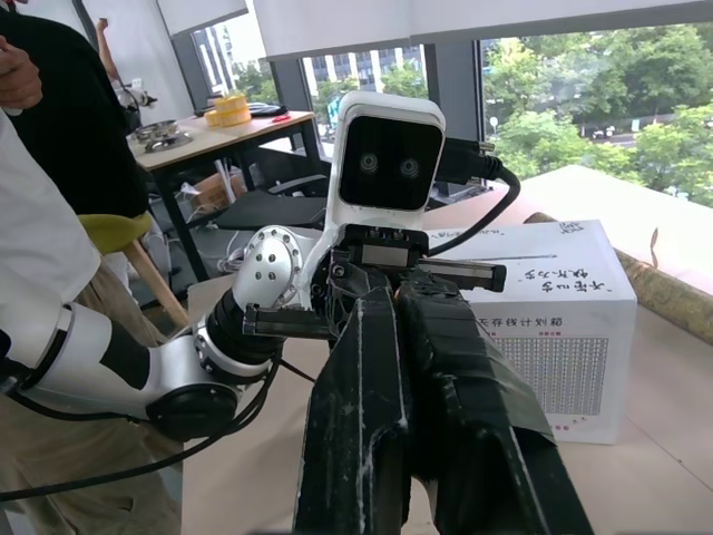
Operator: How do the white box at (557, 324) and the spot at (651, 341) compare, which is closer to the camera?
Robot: the white box at (557, 324)
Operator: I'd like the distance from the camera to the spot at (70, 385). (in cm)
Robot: around 28.4 cm
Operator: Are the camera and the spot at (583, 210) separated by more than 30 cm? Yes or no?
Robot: yes
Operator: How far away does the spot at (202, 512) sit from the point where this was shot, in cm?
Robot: around 38.0 cm
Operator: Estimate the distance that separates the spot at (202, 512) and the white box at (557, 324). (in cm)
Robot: around 33.1 cm
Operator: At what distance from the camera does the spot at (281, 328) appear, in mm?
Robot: around 176 mm
